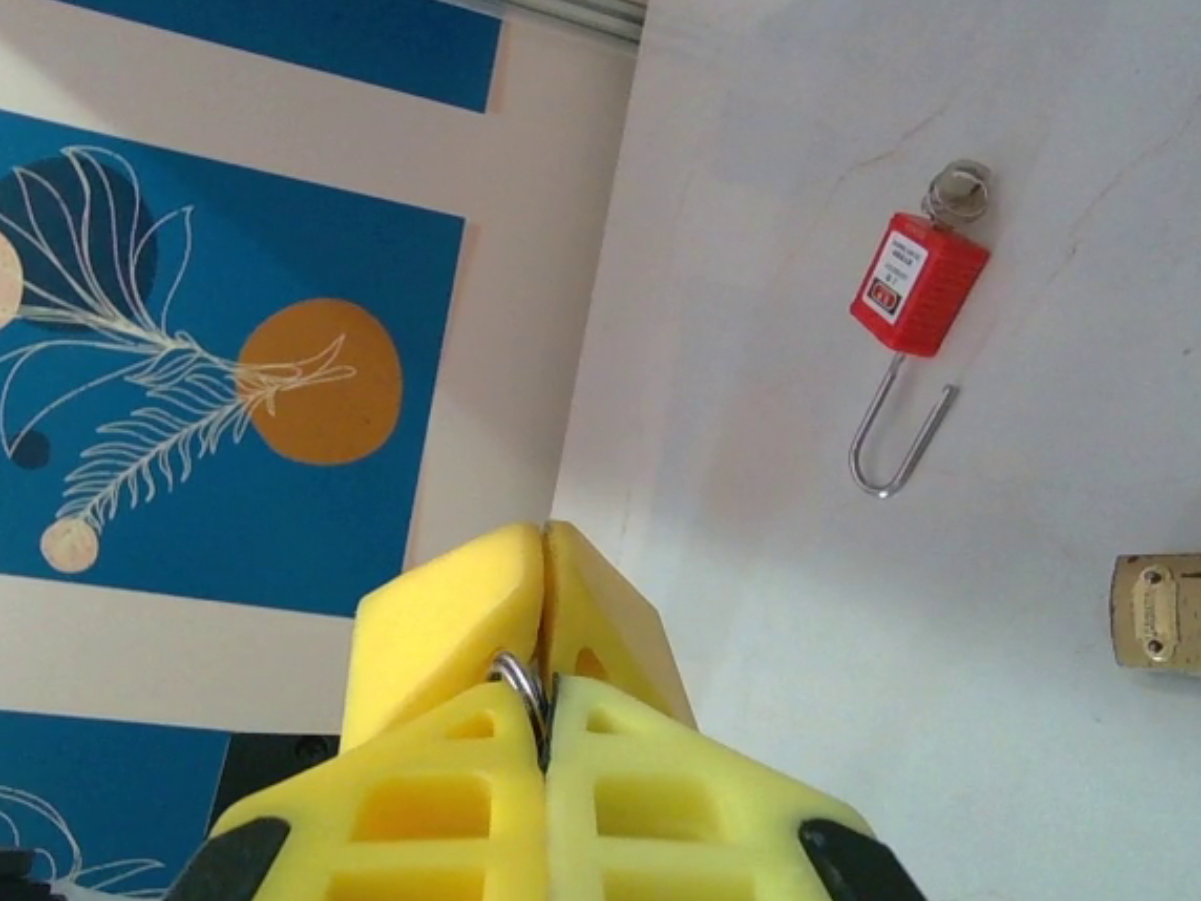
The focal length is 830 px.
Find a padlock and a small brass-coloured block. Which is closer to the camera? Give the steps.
Padlock: at (918, 276), depth ≈ 30.7 cm
Small brass-coloured block: at (1160, 614), depth ≈ 20.6 cm
Depths: 20.6 < 30.7
Closer to the camera: small brass-coloured block
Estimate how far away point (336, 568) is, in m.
0.806
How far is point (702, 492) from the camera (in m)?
0.496
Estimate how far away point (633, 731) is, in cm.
7.8
